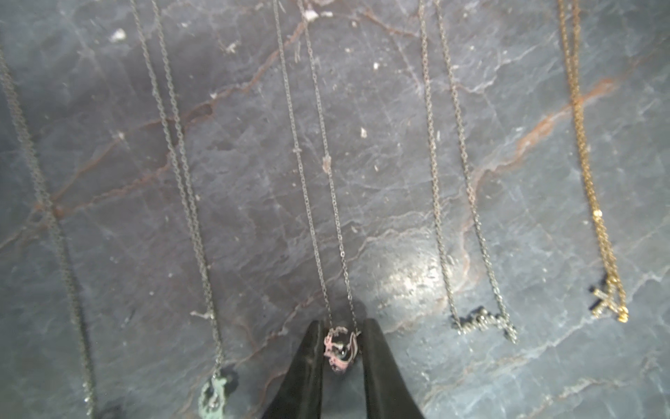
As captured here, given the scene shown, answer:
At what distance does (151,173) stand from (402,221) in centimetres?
10.1

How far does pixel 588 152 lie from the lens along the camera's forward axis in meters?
0.104

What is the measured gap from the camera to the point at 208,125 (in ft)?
0.297

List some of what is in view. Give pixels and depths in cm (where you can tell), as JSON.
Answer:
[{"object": "gold cross", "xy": [609, 304], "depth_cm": 10.6}, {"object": "green-pendant chain", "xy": [214, 395]}]

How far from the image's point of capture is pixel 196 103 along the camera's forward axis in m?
0.090

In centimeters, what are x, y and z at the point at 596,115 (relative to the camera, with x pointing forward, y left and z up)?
(10.3, -11.5, 3.6)

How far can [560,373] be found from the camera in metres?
0.107

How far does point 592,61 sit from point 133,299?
21.3 centimetres

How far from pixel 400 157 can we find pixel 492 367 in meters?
0.097

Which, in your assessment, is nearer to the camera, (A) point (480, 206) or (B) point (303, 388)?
(B) point (303, 388)

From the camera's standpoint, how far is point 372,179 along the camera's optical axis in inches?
3.80

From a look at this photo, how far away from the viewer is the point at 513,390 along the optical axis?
4.15 inches

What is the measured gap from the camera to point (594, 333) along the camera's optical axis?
4.23 inches

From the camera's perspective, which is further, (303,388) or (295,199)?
(295,199)

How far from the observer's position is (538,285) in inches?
4.11

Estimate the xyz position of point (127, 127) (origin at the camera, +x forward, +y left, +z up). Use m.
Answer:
(0.088, 0.080, 0.027)

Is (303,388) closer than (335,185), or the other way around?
(303,388)

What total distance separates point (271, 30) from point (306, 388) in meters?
0.115
